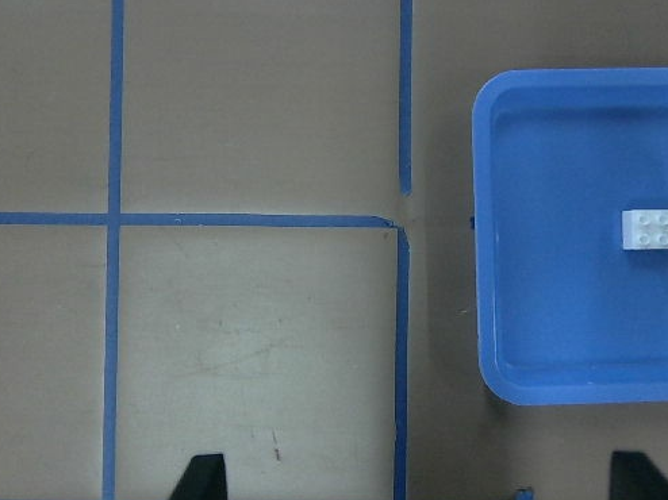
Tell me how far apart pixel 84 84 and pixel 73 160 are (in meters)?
0.064

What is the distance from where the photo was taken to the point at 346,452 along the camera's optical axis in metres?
0.527

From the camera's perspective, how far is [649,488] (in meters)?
0.124

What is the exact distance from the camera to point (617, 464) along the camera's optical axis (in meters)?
0.140

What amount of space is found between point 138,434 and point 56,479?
7.7cm

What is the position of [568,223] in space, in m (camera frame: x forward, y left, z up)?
(0.516, -0.197, 0.022)

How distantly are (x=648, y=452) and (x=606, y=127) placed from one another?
0.276 metres

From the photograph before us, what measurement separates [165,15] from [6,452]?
1.266 ft

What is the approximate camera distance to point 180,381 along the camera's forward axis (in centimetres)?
53.3

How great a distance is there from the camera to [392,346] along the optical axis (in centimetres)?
52.5

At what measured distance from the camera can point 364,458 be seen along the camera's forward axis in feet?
1.729

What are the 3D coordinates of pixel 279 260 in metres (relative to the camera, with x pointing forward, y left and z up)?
(0.528, 0.045, -0.008)

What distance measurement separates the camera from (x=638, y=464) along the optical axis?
132 mm

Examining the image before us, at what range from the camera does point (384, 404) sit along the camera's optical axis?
526 millimetres

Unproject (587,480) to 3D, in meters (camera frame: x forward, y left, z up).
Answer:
(0.519, -0.213, -0.194)

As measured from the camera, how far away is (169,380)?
0.533 metres

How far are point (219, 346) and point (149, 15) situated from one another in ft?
0.928

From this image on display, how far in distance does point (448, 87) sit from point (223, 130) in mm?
192
